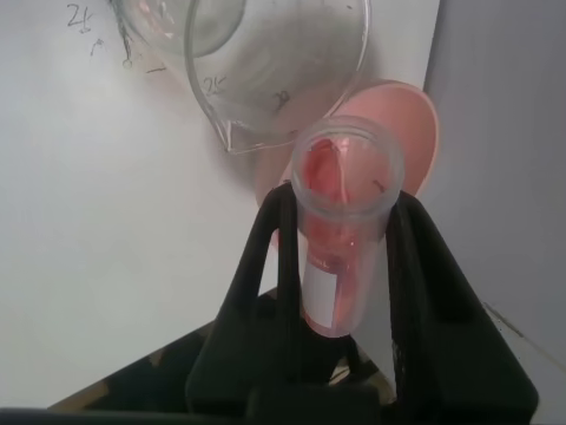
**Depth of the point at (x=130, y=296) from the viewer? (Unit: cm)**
Around 31.5 cm.

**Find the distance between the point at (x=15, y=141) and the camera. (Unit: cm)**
About 21.0 cm.

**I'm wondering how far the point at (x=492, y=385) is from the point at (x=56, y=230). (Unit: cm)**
25.9 cm or so.

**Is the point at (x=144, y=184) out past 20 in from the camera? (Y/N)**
N

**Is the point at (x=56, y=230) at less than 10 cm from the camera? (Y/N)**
N

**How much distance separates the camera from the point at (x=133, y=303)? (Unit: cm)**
About 32.1 cm from the camera.

